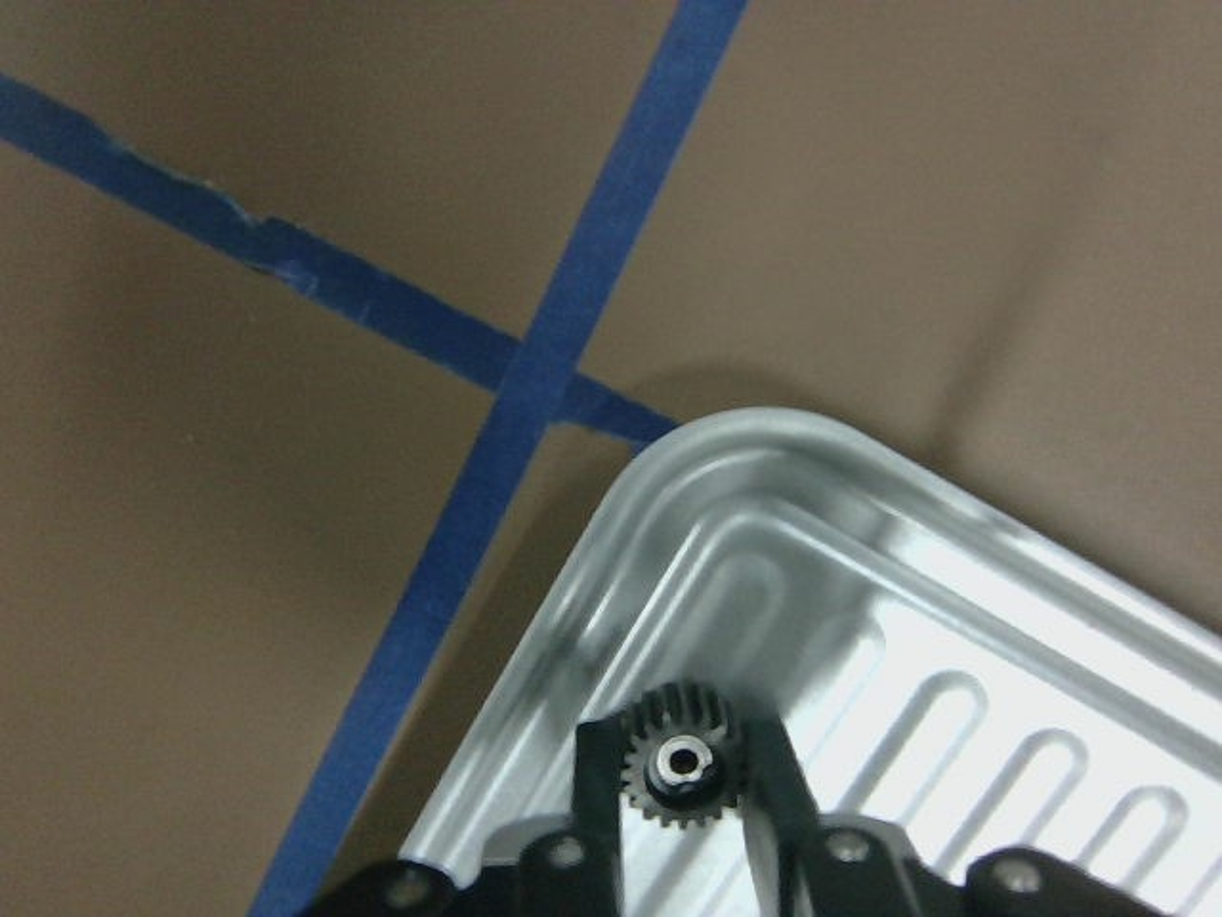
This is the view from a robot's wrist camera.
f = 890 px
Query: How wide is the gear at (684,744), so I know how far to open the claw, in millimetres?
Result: 19 mm wide.
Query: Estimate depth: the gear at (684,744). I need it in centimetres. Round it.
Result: The gear at (684,744) sits about 14 cm away.
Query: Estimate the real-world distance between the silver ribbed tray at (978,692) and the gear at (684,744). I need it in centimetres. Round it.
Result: About 5 cm, straight-line.
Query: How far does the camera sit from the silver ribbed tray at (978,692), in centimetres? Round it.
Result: About 15 cm.
